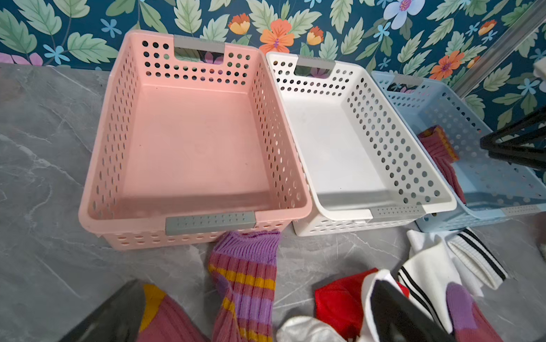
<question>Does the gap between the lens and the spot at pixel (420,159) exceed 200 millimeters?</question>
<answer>yes</answer>
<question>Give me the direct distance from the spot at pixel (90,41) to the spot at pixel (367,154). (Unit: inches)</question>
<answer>20.1 inches</answer>
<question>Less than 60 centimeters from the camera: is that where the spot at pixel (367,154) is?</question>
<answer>yes</answer>
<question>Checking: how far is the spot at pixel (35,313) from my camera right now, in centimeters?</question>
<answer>20.4 centimeters</answer>
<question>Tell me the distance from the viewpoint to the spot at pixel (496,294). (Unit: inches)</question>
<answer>14.6 inches</answer>
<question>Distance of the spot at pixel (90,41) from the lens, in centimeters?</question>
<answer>36.2 centimeters</answer>
